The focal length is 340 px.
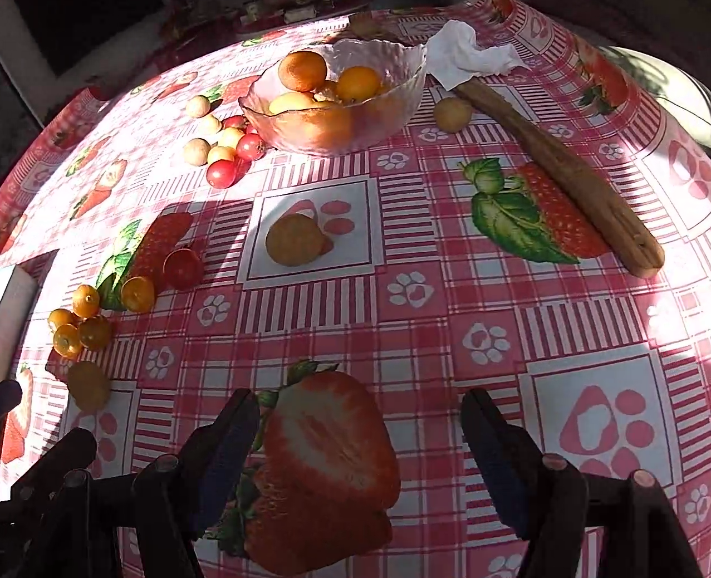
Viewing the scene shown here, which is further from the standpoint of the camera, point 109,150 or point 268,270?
point 109,150

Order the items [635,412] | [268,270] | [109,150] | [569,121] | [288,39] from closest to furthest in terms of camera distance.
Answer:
[635,412]
[268,270]
[569,121]
[109,150]
[288,39]

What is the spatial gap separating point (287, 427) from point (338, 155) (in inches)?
6.43

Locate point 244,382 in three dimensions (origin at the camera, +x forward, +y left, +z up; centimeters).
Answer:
(14.0, 4.8, -4.0)

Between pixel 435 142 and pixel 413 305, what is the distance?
4.78 inches

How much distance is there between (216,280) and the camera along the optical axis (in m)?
0.173

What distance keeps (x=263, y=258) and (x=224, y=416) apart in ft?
0.331

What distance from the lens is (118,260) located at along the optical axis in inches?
8.03

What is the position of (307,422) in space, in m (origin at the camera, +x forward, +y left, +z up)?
(0.126, 0.019, -0.052)

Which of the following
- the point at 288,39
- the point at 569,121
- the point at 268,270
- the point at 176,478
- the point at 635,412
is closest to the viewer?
the point at 176,478

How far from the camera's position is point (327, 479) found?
113 millimetres

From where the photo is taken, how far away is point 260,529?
0.104 metres

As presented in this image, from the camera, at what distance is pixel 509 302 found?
138 mm

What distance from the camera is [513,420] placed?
0.112 metres

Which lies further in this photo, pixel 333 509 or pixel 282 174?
pixel 282 174

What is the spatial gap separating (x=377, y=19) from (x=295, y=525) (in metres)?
0.574

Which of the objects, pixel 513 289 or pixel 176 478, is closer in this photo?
pixel 176 478

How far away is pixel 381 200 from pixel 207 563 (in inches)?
7.72

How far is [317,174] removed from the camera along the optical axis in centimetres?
20.6

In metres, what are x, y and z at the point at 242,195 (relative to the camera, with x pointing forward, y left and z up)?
(0.208, 0.073, 0.061)

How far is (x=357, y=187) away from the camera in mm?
191

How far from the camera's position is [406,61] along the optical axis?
0.206 m

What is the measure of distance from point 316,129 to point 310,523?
0.189 metres
